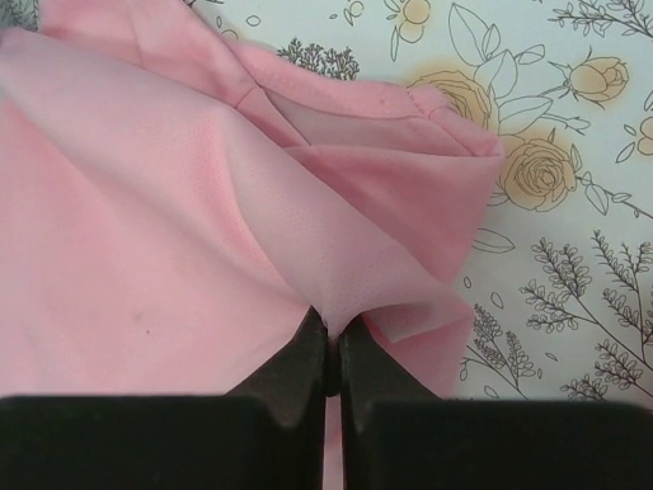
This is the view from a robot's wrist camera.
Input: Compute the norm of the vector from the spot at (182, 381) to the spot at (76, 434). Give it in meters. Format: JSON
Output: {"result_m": 0.191}
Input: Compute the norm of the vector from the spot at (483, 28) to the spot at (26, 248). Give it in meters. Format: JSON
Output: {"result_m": 0.219}
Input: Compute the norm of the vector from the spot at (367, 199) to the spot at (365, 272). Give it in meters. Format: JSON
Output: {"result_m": 0.058}
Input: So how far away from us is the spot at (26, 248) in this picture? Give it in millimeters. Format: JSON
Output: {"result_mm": 232}
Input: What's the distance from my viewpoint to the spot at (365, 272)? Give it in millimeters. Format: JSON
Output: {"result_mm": 137}
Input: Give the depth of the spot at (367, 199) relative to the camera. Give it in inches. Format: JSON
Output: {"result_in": 7.5}
